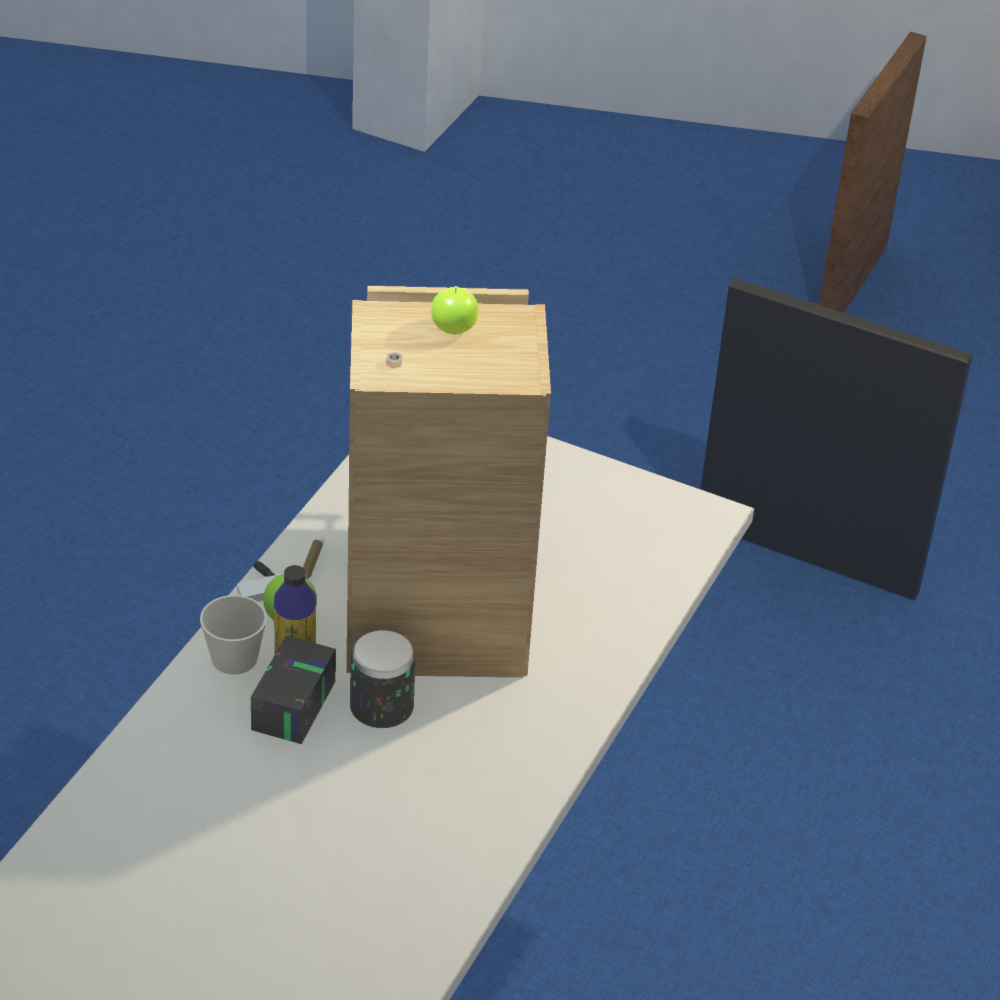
- the jar seen at (382,679) camera range: 3.3 m
- distance camera to the bottle seen at (294,608): 3.4 m
- farther of the marker seen at (313,555) and the surface at (83,258): the surface at (83,258)
- measured depth of the box seen at (293,689): 3.3 m
- the surface at (482,376) z distance from camera: 3.1 m
- the surface at (862,950) depth value: 4.2 m
- far object the surface at (469,282) vs the surface at (562,474): the surface at (469,282)
